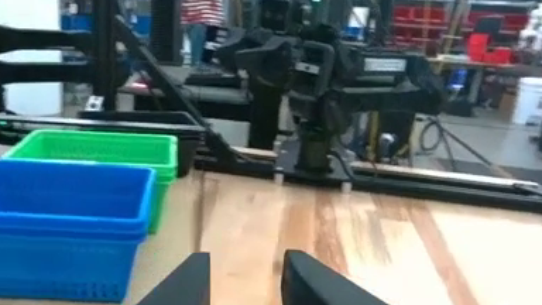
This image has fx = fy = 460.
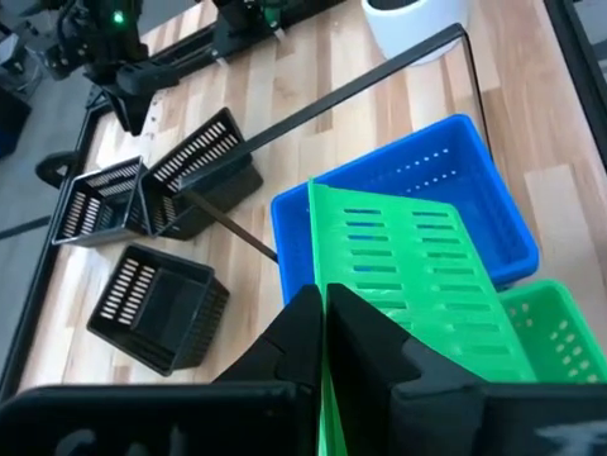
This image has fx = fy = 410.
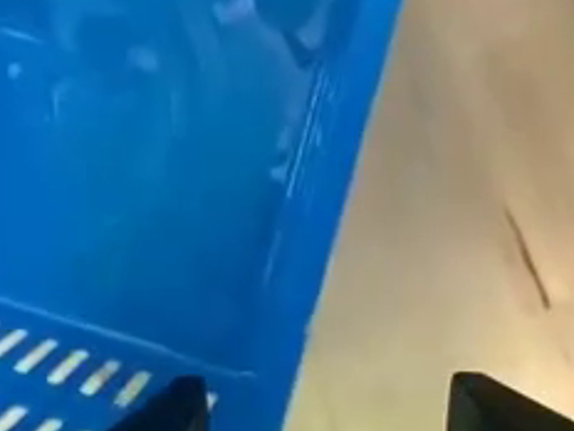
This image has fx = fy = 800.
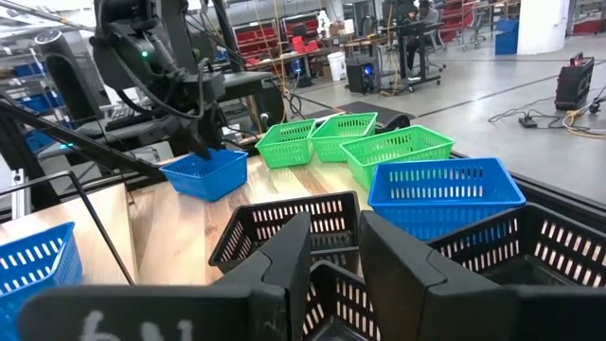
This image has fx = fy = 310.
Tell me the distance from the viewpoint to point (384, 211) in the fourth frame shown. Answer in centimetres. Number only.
36.1

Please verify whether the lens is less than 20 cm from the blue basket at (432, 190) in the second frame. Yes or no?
no

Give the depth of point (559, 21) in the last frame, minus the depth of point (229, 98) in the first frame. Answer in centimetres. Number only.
230.1

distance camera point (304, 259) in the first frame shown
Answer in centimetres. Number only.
9.9

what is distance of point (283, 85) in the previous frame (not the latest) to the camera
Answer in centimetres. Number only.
15.3

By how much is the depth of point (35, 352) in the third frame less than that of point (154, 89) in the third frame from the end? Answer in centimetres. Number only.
26.0

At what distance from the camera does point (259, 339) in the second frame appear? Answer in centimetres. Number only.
7.3

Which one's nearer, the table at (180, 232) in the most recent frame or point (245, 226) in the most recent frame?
point (245, 226) in the most recent frame

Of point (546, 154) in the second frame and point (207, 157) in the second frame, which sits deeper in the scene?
point (207, 157) in the second frame

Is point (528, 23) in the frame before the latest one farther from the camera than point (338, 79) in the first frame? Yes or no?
no

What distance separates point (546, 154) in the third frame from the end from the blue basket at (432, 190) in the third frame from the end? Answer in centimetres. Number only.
12.0

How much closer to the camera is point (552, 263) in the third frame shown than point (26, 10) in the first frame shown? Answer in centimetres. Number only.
281.1

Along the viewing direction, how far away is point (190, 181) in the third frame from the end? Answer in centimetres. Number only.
28.4

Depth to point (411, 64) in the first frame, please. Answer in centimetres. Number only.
77.4

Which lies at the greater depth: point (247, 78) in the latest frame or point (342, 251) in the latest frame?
point (247, 78) in the latest frame

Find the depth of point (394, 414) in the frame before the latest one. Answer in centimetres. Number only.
16.1

